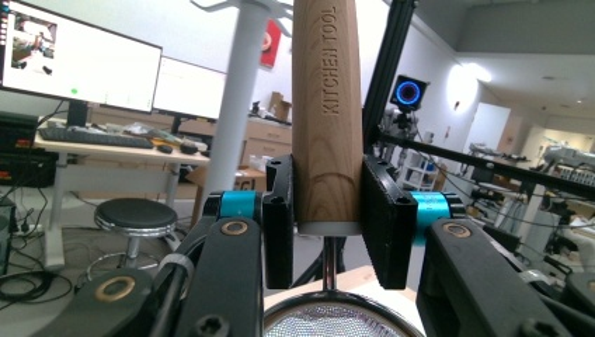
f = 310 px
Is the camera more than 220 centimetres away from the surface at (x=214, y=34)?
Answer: yes
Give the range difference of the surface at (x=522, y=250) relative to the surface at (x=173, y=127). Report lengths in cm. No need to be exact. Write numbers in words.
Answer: ninety-five centimetres
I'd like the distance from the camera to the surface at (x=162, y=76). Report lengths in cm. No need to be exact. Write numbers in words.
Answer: one hundred seventy-five centimetres
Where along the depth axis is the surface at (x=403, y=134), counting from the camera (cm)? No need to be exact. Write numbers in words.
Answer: one hundred forty-two centimetres
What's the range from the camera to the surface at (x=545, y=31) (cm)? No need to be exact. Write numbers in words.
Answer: five hundred three centimetres
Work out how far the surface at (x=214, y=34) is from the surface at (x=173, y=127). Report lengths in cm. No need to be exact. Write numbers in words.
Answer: one hundred forty-four centimetres
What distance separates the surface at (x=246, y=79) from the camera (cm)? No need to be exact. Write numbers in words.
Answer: twenty centimetres
